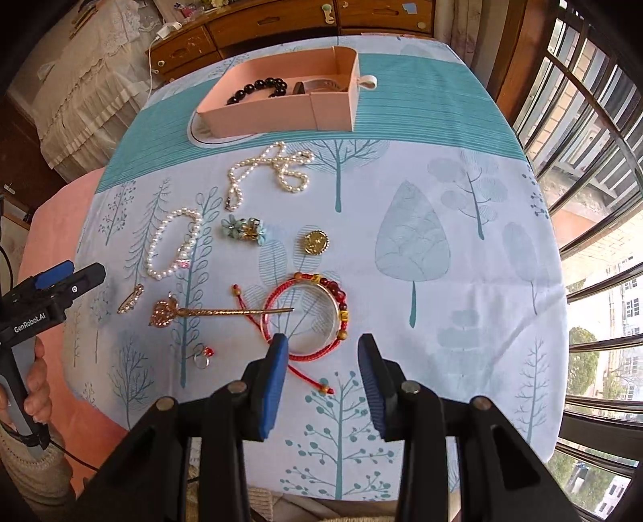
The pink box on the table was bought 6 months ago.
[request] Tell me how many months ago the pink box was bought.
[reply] The pink box was bought 6 months ago.
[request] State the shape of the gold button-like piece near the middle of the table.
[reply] It is round.
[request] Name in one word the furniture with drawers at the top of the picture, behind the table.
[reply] Dresser
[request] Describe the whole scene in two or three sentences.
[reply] Several pieces of jewellery, including pearl strands, a red beaded bracelet and a gold hairpin-like stick, lie on a table covered with a tree-patterned cloth. A pink box holding more accessories sits at the far end, with a wooden drawer unit behind it and a barred window on the right. Black gripper fingers reach in from the bottom, and a hand holds another black device on the left.
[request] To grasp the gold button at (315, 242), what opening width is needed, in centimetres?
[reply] 2.1
